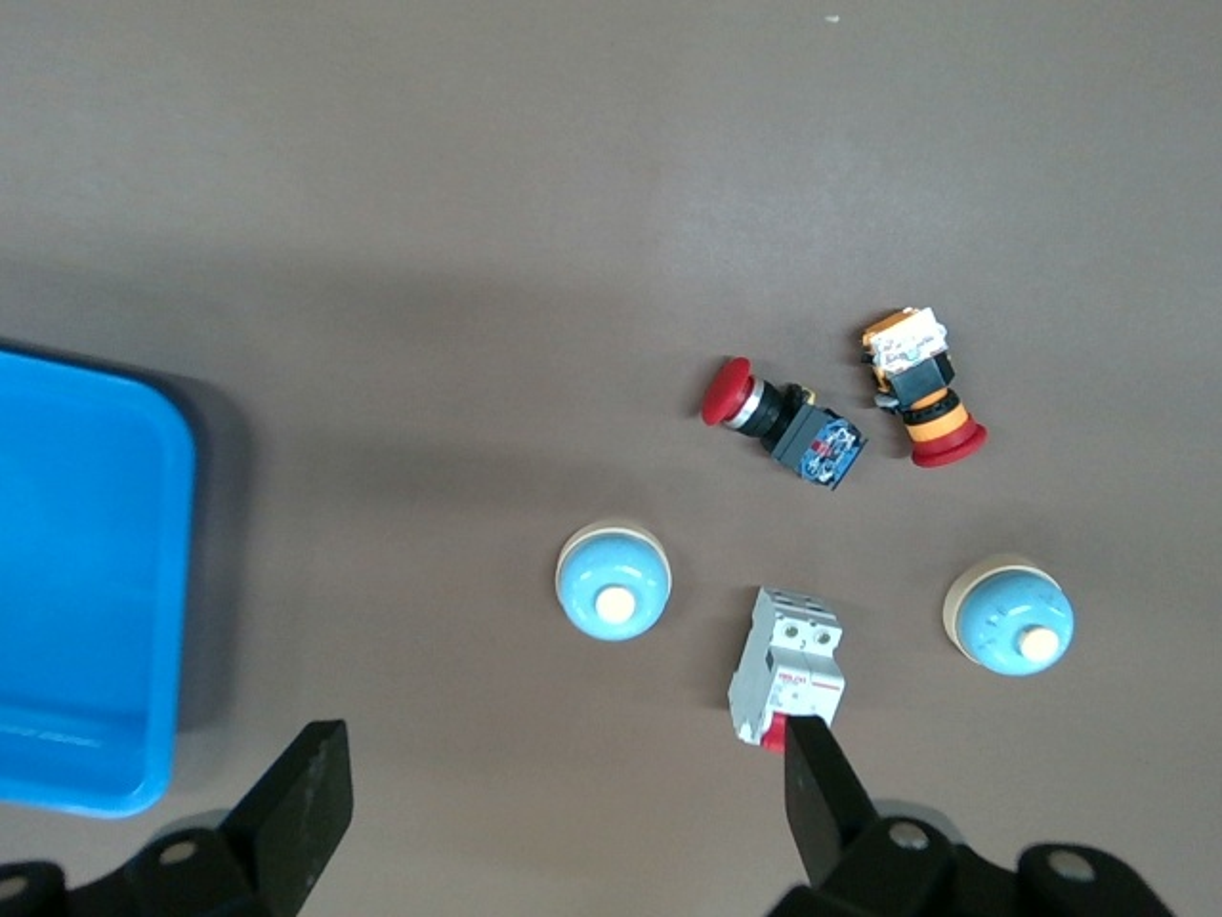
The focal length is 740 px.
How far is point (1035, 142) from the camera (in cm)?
36.0
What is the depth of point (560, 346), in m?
0.387
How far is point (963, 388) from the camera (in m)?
0.392
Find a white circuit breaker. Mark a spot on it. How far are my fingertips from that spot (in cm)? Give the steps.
Where the fingertips would meet: at (566, 730), depth: about 16.4 cm
White circuit breaker: at (787, 677), depth: about 36.7 cm
Forward = object depth - fingertip depth = 36.7 - 16.4 = 20.3 cm
Right of the fingertips: about 9.6 cm
Down from the fingertips: about 4.8 cm
Distance = sqrt(forward^2 + right^2 + down^2) = sqrt(20.3^2 + 9.6^2 + 4.8^2) = 23.0 cm
